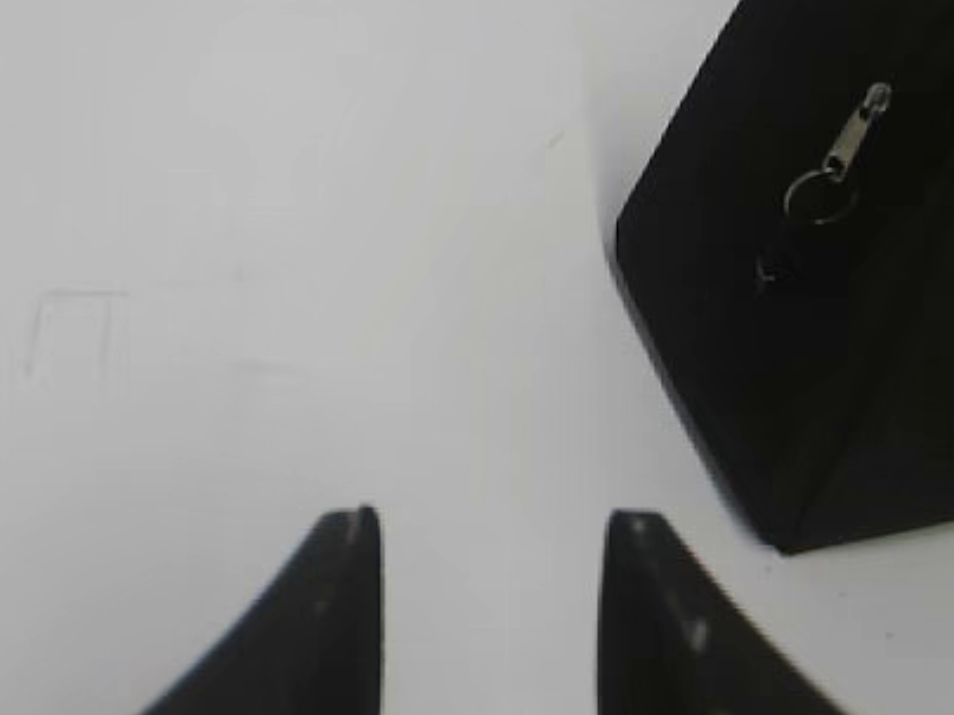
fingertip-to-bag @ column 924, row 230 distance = 24.3 cm
